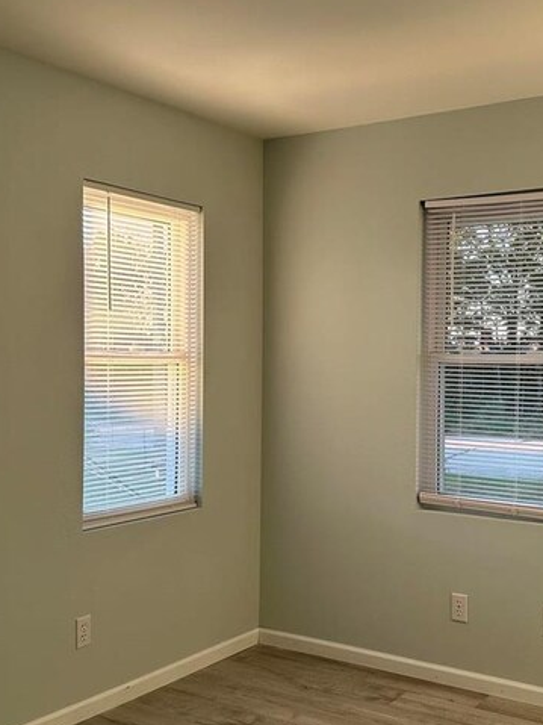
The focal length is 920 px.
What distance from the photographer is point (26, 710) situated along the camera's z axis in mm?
3447

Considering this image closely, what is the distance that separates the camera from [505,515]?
393 cm

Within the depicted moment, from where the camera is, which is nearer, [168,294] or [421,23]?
[421,23]

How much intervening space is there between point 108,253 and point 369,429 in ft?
4.72

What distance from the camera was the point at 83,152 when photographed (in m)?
3.67

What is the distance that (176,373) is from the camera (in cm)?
421

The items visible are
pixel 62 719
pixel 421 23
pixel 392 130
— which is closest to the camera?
pixel 421 23

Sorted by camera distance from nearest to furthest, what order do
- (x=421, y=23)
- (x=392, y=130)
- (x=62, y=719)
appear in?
(x=421, y=23) → (x=62, y=719) → (x=392, y=130)

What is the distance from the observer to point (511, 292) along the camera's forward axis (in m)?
3.92

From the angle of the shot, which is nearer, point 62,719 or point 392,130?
point 62,719

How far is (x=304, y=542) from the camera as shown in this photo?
4.50m

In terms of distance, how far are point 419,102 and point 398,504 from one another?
178 cm

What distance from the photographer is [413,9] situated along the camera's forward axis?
9.47 ft

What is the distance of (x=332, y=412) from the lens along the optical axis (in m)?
4.44

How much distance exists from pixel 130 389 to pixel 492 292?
161 centimetres

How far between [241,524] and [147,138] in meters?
1.88

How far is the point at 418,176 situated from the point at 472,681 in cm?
225

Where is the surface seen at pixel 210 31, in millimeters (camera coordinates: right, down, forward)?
(-199, -1102, 3119)

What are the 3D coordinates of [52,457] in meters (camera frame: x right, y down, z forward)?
(-0.83, 0.36, 3.54)

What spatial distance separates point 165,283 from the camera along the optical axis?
4.14 metres

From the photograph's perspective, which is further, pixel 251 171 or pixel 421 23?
pixel 251 171

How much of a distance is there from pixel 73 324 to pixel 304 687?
1857mm

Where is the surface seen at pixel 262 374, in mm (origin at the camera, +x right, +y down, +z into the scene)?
(-44, 62, 4676)
